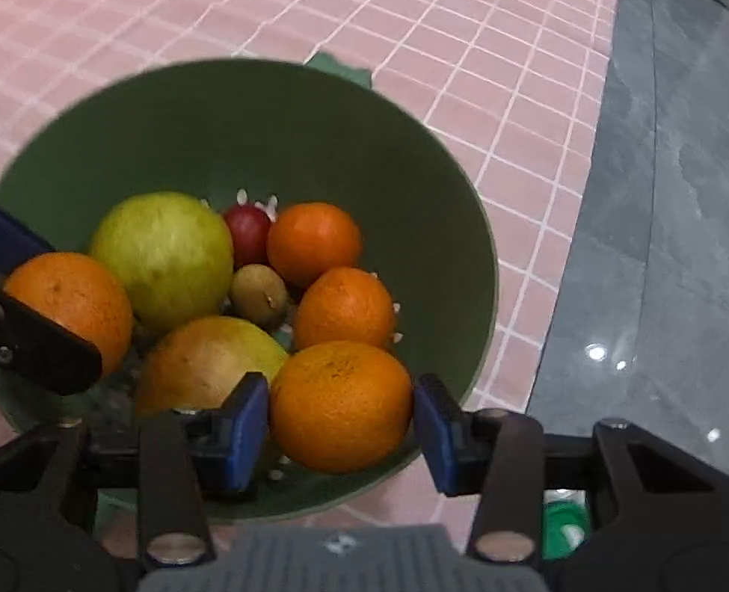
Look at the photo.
Which of these two is further from the camera: the surface at x=511, y=214, the surface at x=582, y=34? the surface at x=582, y=34
How far off is the surface at x=518, y=307 from whoever took this picture? 11.5 inches
What's the 3D distance the surface at x=591, y=92 to the surface at x=582, y=34? 3.7 inches
Say which is more distant from the camera: the surface at x=456, y=290 or the surface at x=591, y=92. the surface at x=591, y=92
Tell me how far it is between the surface at x=518, y=307 and the surface at x=409, y=304. 3.0 inches
From this vantage point, how far off is the surface at x=517, y=57? 16.1 inches
What depth would a depth sensor at the camera report for the surface at x=409, y=304? 9.7 inches
Estimate the true distance between the surface at x=456, y=290 and the surface at x=517, y=57. 11.1 inches
